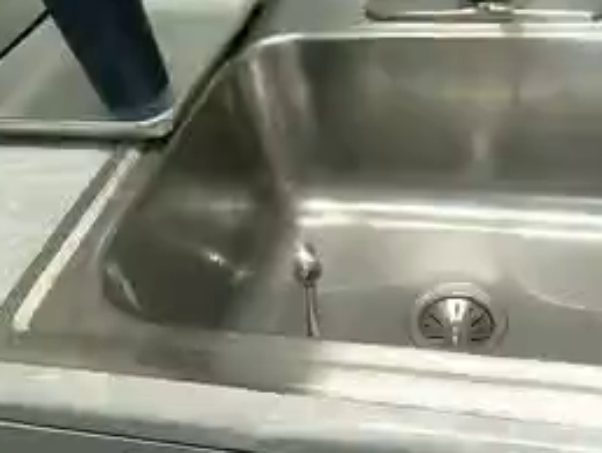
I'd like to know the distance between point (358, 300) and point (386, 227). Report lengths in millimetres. About 115 mm
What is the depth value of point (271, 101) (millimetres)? About 710 mm
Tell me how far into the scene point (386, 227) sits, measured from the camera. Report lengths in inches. About 28.6 in
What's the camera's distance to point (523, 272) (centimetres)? About 64.1 cm
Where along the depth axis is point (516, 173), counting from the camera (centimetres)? About 68.3 cm
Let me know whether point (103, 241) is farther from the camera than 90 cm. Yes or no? No
